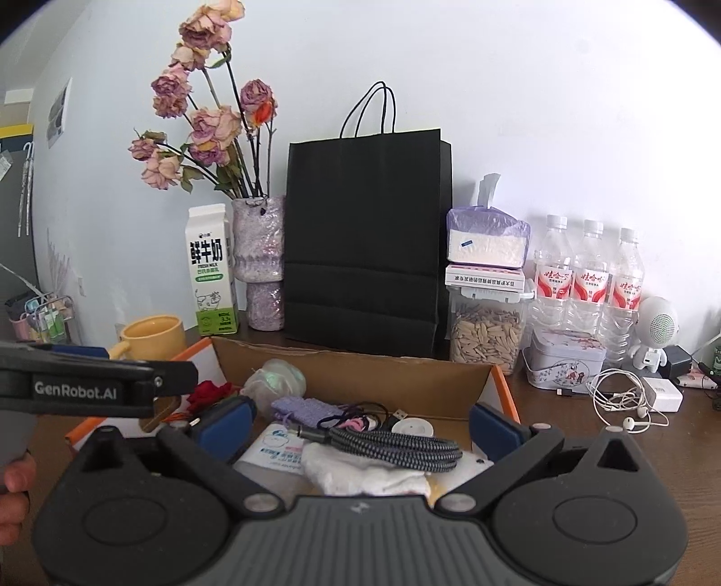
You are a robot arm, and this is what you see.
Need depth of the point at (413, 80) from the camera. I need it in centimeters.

44.9 cm

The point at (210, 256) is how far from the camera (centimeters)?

52.6 cm

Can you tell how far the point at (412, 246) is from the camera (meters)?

0.434 m

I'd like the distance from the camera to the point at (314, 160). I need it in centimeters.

46.6 cm

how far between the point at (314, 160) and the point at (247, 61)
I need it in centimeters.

38.6 cm

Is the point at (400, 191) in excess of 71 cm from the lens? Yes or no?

no

